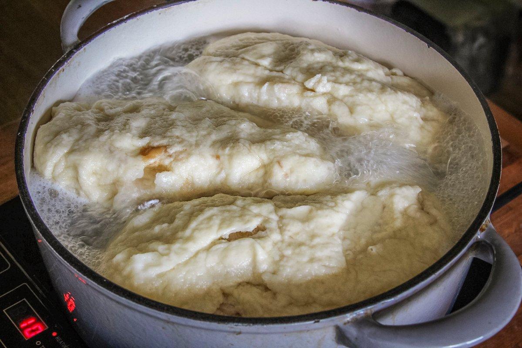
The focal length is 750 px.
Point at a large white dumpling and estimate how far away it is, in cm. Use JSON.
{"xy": [278, 251], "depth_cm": 40.7}
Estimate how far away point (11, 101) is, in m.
0.591
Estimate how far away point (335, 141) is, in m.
0.488
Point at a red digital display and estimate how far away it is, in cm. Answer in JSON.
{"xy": [25, 319], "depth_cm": 44.0}
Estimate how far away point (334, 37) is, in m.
0.544
